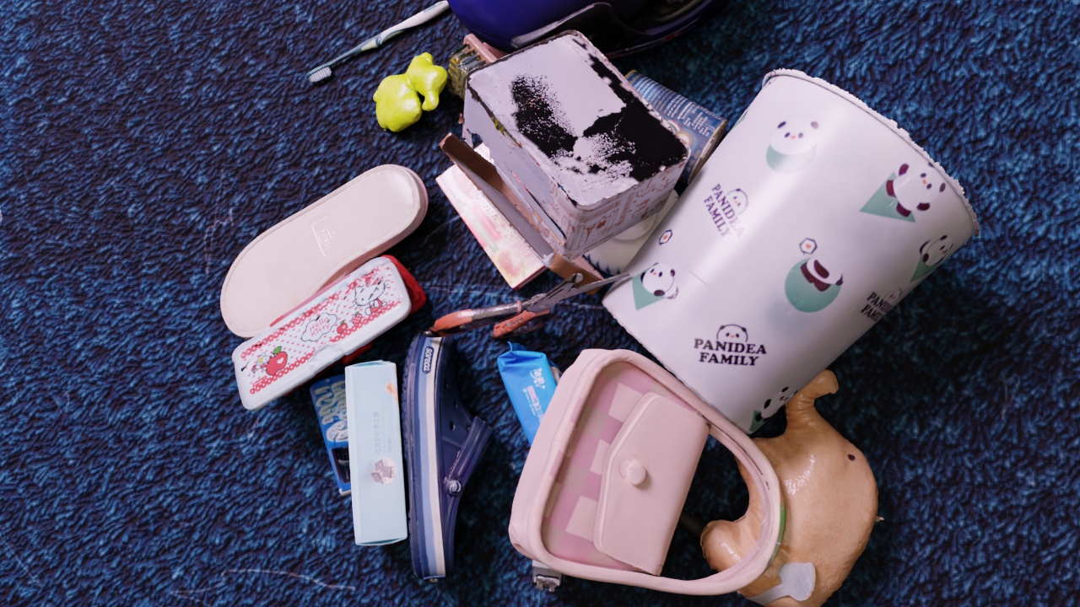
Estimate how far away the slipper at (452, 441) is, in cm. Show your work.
Edges: (442, 337), (442, 578)
Physical size across the view ≈ 24.2 cm
Size in pixels = 578 - 337 = 241 px
Focal length ≈ 770 px
Depth = focal length · physical size / size in pixels = 770 · 24.2 / 241 = 77.3 cm
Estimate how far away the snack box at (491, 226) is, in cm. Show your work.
Edges: (445, 170), (530, 281)
Physical size across the view ≈ 15.0 cm
Size in pixels = √((530 - 445)² + (281 - 170)²) = 140 px
Depth = focal length · physical size / size in pixels = 770 · 15.0 / 140 = 82.5 cm
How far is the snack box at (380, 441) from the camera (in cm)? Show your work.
Edges: (369, 362), (381, 545)
Physical size across the view ≈ 18.3 cm
Size in pixels = √((381 - 369)² + (545 - 362)²) = 183 px
Depth = focal length · physical size / size in pixels = 770 · 18.3 / 183 = 77.0 cm
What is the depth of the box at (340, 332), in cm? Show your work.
Edges: (237, 388), (412, 276)
Physical size across the view ≈ 21.4 cm
Size in pixels = √((412 - 237)² + (388 - 276)²) = 208 px
Depth = focal length · physical size / size in pixels = 770 · 21.4 / 208 = 79.2 cm
